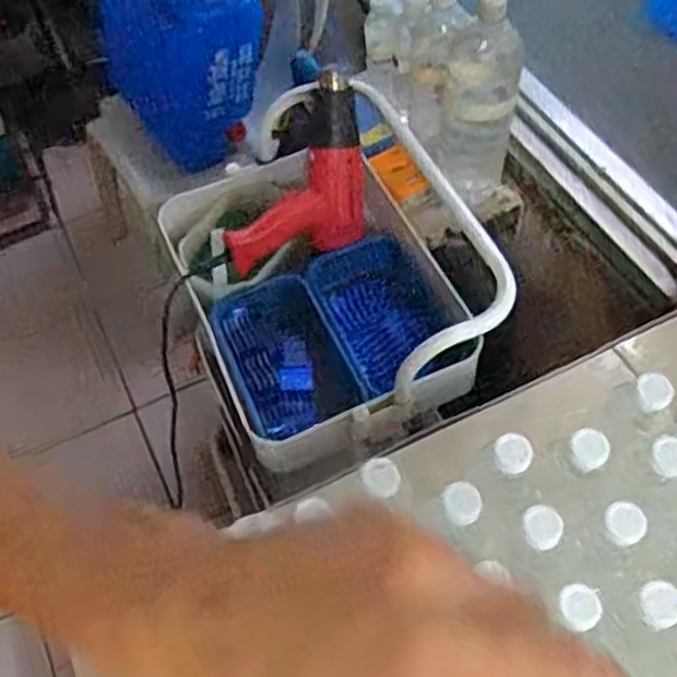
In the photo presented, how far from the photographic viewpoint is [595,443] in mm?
572

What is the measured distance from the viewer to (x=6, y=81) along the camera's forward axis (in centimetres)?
214.8

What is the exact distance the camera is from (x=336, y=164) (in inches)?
39.36

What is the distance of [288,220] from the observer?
1002mm

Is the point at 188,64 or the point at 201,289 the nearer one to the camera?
the point at 201,289

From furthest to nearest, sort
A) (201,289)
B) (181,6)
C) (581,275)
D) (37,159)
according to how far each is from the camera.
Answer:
(37,159)
(181,6)
(581,275)
(201,289)

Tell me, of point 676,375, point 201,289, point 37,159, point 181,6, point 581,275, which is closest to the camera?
point 676,375

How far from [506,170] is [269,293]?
37.8 cm

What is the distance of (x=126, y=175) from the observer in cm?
180.8

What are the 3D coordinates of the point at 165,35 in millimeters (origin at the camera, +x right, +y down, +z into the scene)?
(-323, -565, 1430)

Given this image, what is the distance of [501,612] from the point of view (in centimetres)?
23.3

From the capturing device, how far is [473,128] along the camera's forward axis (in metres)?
1.017

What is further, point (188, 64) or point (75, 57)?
point (75, 57)

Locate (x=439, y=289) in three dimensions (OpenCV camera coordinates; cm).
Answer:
(12.9, -6.2, 99.8)

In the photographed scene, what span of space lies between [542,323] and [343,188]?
14.02 inches

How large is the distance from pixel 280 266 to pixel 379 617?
0.818 m

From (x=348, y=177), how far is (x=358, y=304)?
0.165 m

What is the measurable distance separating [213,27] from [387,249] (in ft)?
2.039

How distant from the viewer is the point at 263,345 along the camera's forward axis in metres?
0.973

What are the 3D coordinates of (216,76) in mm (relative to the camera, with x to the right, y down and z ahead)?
(-228, -490, 1441)

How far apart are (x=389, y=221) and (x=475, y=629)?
825 millimetres

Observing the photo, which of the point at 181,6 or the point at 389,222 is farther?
the point at 181,6

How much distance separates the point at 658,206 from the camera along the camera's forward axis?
3.436 feet
